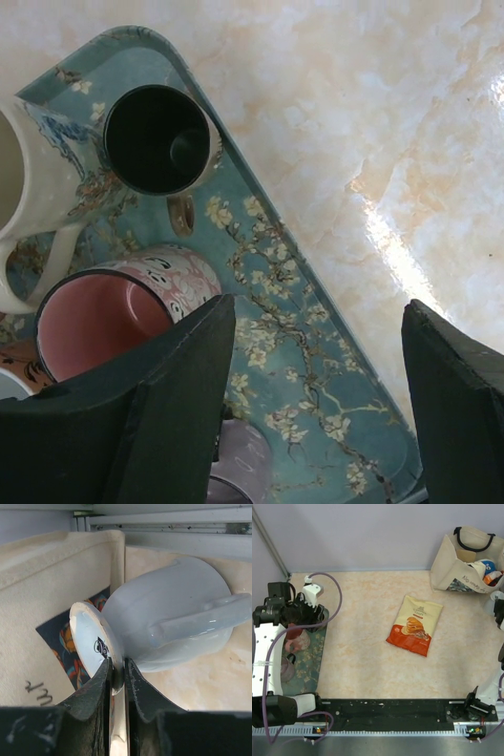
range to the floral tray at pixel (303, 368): 0.38 m
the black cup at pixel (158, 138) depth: 0.34 m
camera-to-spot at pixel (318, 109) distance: 0.35 m
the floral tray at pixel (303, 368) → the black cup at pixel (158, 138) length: 0.22 m
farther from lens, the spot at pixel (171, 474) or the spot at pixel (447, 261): The spot at pixel (447, 261)
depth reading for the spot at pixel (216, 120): 0.35 m
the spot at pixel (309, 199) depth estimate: 0.37 m
